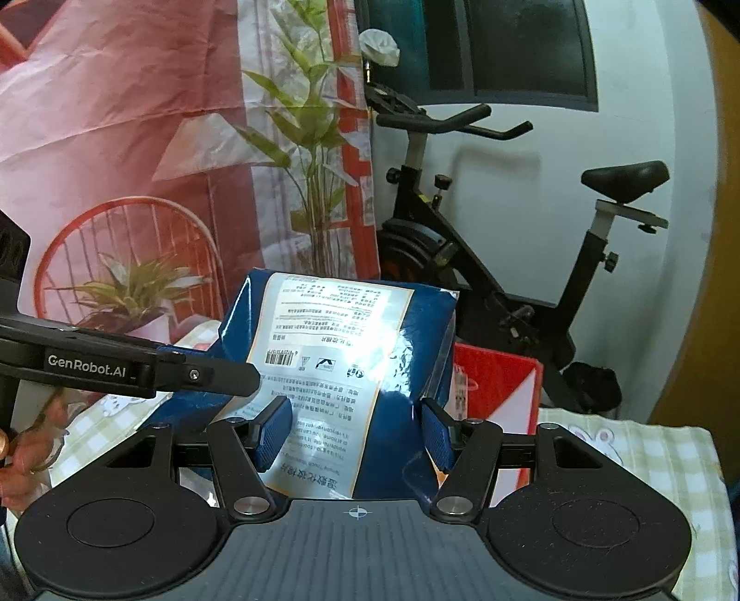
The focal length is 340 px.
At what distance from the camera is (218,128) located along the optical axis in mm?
586

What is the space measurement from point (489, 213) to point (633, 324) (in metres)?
0.662

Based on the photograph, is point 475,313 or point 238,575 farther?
point 475,313

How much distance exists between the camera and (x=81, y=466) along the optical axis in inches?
13.61

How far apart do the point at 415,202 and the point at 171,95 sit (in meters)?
0.756

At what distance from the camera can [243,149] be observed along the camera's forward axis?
647mm

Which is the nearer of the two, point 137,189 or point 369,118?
point 137,189

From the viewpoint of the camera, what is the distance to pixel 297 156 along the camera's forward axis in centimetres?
75.4

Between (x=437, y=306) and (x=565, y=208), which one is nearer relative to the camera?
(x=437, y=306)

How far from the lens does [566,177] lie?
2.915 ft

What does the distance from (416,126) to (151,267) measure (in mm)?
645

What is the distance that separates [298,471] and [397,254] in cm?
103.8

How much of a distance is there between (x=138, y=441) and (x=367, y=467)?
8.4 centimetres

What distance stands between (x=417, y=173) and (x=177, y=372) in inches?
39.41

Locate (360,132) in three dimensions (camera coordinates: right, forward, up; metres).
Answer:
(0.019, 0.862, 0.532)

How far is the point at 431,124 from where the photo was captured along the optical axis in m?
0.657

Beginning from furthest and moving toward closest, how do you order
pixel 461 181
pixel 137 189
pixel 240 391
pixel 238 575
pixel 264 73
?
pixel 461 181, pixel 264 73, pixel 137 189, pixel 240 391, pixel 238 575

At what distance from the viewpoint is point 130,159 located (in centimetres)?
47.8

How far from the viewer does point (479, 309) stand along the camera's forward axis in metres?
1.046

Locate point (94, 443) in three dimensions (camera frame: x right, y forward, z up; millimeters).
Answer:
(-387, 386, -180)

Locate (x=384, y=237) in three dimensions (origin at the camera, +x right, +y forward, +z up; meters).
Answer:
(0.101, 1.121, 0.284)

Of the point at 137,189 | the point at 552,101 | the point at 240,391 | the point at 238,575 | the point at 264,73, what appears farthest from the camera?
the point at 552,101

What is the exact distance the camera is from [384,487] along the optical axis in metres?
0.125
